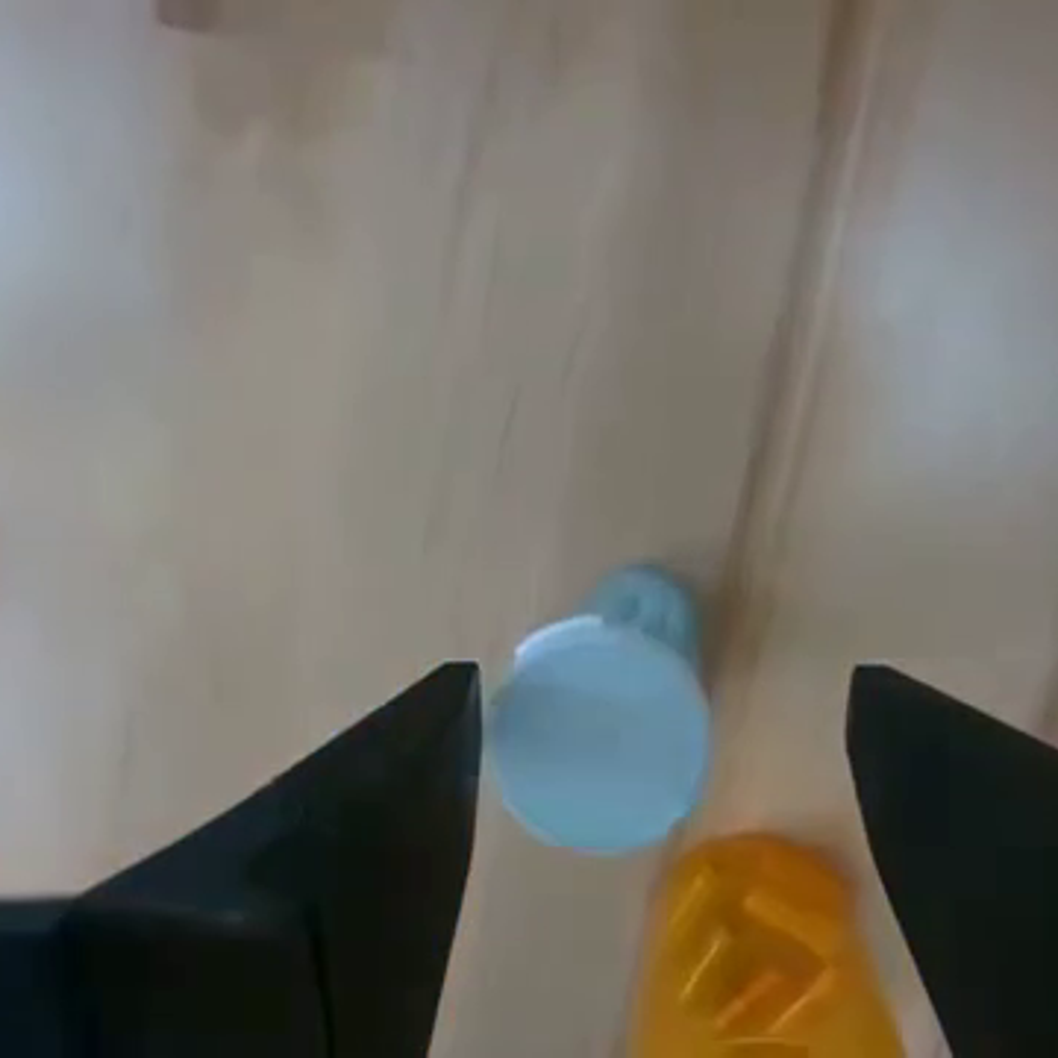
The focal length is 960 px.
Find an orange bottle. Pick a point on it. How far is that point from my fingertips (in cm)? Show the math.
Where the fingertips would meet: at (669, 704), depth ≈ 11.0 cm
Orange bottle: at (759, 988), depth ≈ 15.6 cm
Forward = object depth - fingertip depth = 15.6 - 11.0 = 4.6 cm
Right of the fingertips ≈ 1.9 cm
Down from the fingertips ≈ 5.5 cm
Total distance = √(forward² + right² + down²) = √(4.6² + 1.9² + 5.5²) = 7.4 cm
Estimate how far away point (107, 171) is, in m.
0.172
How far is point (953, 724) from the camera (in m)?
0.087
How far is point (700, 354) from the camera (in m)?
0.161
